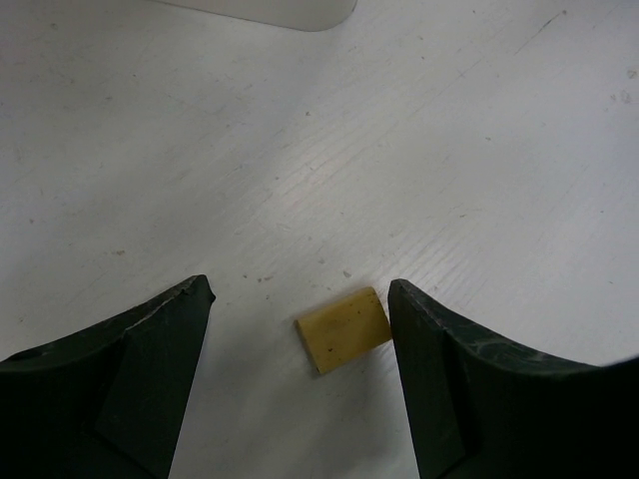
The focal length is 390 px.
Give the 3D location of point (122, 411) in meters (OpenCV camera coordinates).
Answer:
(-0.041, 0.036, 0.084)

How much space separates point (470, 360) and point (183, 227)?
11.8cm

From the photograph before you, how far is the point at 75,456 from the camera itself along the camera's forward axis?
0.234 feet

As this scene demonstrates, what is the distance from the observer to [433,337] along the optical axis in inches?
3.72

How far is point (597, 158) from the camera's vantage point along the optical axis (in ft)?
0.633

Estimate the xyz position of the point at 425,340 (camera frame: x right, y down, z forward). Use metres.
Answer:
(0.030, 0.025, 0.102)

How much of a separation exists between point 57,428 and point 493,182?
0.182 meters

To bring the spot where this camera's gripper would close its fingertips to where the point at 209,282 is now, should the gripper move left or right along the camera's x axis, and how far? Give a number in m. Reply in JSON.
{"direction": "left", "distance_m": 0.035}

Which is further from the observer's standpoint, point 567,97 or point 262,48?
point 567,97

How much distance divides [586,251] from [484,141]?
7.1cm

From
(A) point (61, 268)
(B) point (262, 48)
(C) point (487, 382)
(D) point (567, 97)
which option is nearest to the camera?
(C) point (487, 382)

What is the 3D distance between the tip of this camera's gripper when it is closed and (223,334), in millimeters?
34

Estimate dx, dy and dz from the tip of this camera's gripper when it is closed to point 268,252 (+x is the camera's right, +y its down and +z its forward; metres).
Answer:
(-0.012, -0.013, 0.009)

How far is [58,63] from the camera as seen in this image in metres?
0.158

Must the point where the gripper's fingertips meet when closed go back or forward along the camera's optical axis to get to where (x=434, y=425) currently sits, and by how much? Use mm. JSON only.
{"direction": "back", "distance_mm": 54}

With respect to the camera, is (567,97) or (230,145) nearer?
(230,145)

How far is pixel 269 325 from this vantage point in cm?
15.4

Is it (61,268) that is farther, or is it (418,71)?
(418,71)

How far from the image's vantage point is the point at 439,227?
17.3 centimetres

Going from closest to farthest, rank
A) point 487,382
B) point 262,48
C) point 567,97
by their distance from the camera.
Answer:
point 487,382, point 262,48, point 567,97

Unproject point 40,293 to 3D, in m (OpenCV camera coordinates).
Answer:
(-0.100, 0.019, 0.143)

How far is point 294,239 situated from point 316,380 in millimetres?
57

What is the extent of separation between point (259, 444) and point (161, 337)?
0.069m

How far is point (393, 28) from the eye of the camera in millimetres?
187

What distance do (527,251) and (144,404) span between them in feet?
0.545

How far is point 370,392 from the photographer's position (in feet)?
0.513

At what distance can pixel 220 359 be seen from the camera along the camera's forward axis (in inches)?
5.87
